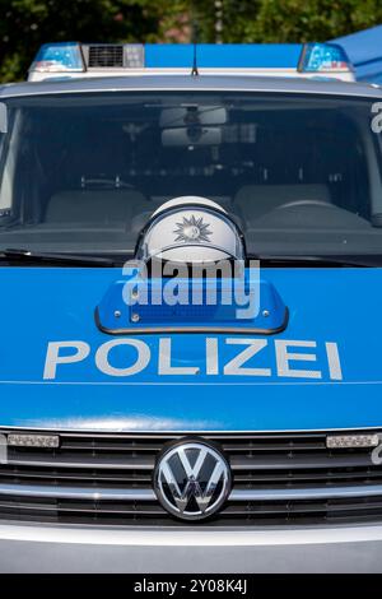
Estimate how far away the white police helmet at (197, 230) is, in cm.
747.3
